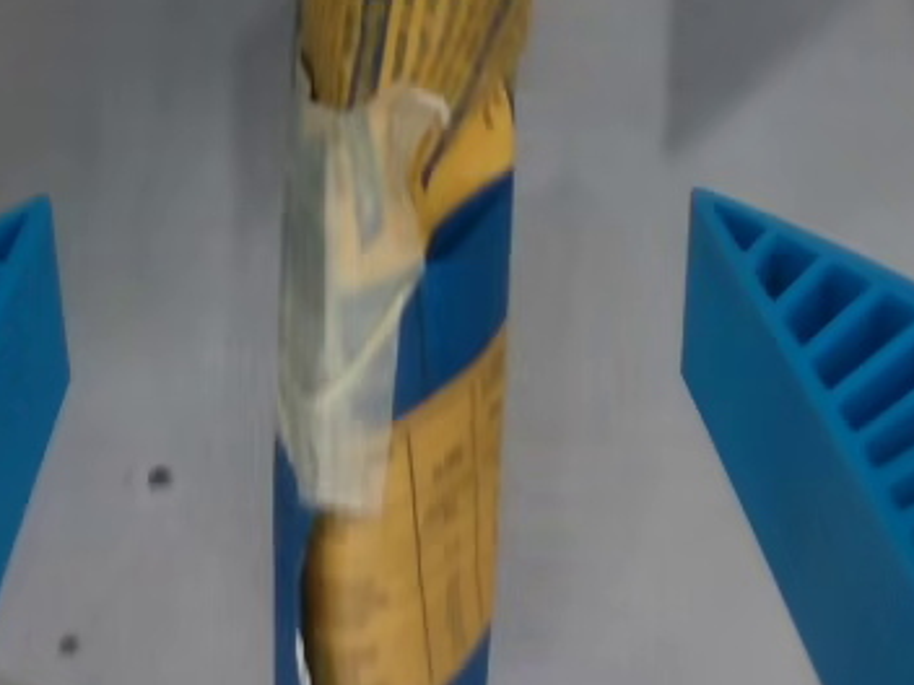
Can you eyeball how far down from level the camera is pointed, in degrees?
62
